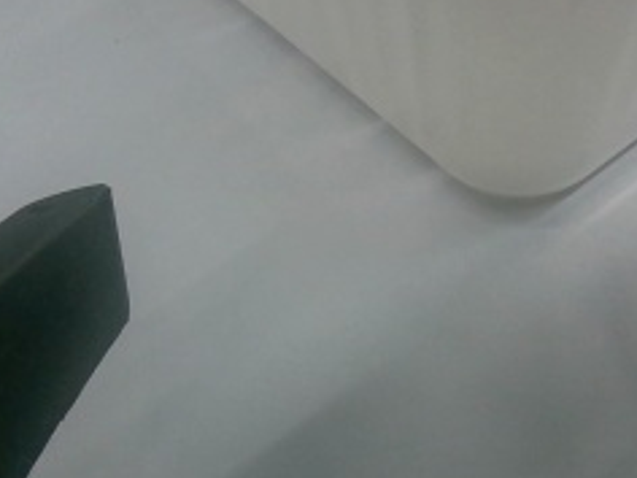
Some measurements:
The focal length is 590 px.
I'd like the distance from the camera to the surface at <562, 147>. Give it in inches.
4.7in
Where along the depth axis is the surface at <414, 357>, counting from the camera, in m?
0.129m
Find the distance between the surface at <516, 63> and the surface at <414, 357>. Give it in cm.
6.5cm
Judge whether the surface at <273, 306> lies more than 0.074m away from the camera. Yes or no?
yes
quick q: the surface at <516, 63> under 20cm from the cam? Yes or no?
yes
